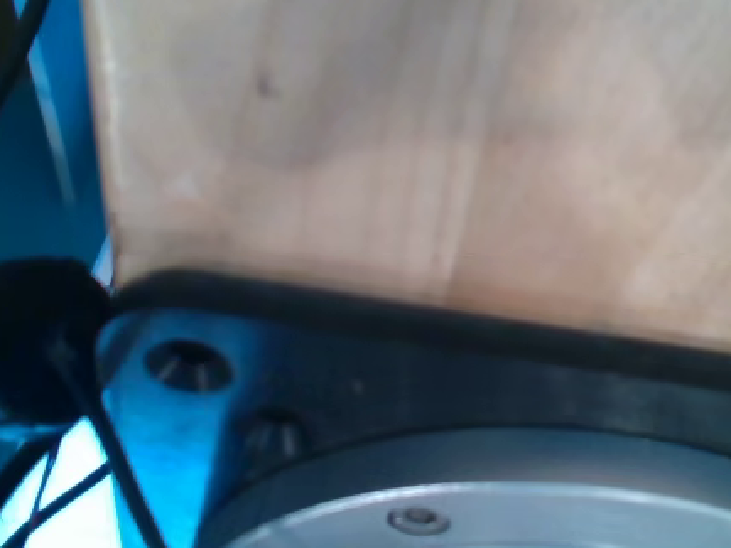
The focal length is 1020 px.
Okay, how far behind pixel (276,155) does pixel (481,413) sit?
21 mm.

Okay, how far behind pixel (637,46) does pixel (392,363) sit?
34 mm.

Give the depth of pixel (441,459) relative to the camera.
135 mm.

What's the depth of pixel (249,265) in this frame?
132 mm.

How far is pixel (637,46) located from pixel (98,344)?
83 mm.

What is the true 3D distance from pixel (276,155) to pixel (441,459)?
46 mm.

Need depth of pixel (98,344) from the camera.
143 mm.

Distance from pixel (392,363) to pixel (249,265)?
23 mm.

